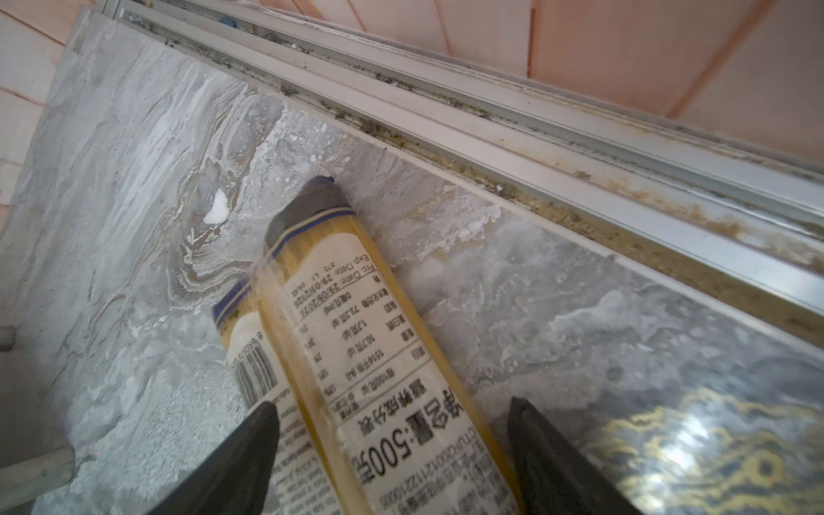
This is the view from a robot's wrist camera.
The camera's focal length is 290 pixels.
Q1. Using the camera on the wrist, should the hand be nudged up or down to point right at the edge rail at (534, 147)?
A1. Up

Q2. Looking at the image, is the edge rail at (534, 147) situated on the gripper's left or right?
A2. Right

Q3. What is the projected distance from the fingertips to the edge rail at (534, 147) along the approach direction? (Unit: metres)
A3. Approx. 0.095m

